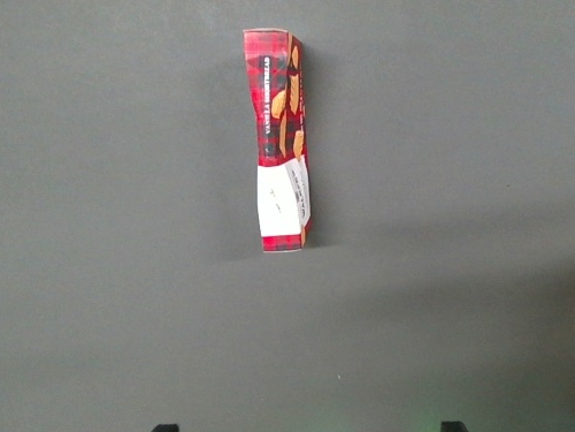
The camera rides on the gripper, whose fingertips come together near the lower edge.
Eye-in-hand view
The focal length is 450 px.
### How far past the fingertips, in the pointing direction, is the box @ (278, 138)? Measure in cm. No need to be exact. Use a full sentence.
Depth-wise, along the approach, the box @ (278, 138) lies in front of the fingers by 29 centimetres.

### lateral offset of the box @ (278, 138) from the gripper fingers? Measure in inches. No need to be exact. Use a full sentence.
Compared with the fingertips, the box @ (278, 138) sits off to the side by 2 inches left.

